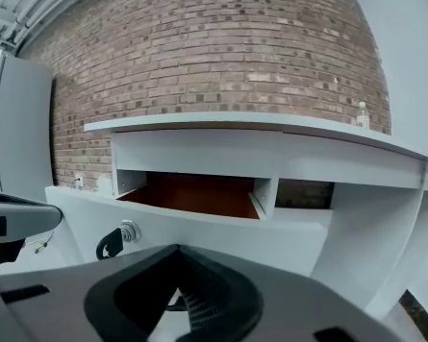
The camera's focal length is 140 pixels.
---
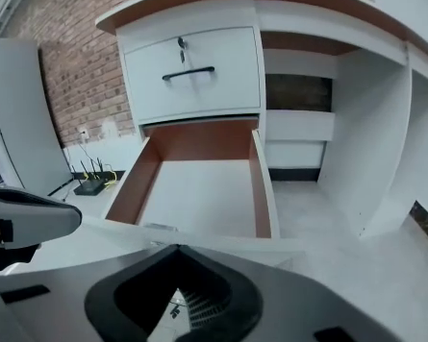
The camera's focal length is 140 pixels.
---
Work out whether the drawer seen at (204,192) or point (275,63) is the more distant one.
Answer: point (275,63)
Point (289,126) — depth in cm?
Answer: 71.4 cm
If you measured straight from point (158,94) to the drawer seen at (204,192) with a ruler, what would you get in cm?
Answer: 26.0 cm
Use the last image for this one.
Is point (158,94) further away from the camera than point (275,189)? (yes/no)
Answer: no
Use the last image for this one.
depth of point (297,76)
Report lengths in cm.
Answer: 66.5 cm
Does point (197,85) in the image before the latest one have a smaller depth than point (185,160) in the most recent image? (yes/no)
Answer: no
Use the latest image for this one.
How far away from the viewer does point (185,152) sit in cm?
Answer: 39.5 cm
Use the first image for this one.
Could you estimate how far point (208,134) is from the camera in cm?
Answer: 23.8 cm
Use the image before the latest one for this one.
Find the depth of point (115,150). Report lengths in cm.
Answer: 25.2 cm
